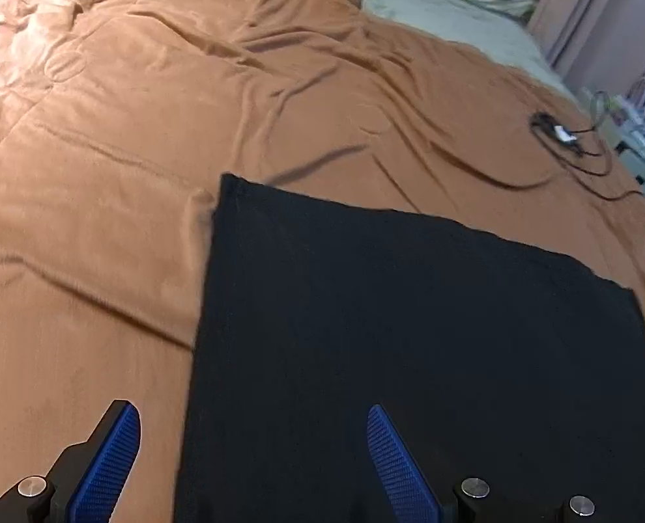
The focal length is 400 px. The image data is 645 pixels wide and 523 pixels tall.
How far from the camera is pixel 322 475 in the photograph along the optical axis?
21.0 centimetres

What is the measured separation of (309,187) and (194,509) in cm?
27.9

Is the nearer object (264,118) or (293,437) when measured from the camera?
(293,437)

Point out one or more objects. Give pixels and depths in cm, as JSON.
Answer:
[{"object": "folded black garment", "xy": [410, 369], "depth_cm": 27.3}, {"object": "tan blanket", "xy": [65, 160], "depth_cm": 29.7}]

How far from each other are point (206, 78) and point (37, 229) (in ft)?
0.882

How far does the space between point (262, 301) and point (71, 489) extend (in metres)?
0.208

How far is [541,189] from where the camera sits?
519mm

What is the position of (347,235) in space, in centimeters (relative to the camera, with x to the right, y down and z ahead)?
(2.1, -2.1, 32.8)

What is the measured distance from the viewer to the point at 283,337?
0.257m

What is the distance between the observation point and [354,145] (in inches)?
16.70

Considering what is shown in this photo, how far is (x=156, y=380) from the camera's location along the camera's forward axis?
0.217 meters

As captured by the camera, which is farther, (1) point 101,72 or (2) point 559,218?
(2) point 559,218

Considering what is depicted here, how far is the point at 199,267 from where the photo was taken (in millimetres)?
270

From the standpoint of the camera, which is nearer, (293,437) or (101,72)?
(293,437)

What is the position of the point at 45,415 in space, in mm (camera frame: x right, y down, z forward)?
(-158, 88, 179)

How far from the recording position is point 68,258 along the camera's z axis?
0.793 feet

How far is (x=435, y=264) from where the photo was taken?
34.2 cm

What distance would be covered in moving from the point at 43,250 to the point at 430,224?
1.081 ft
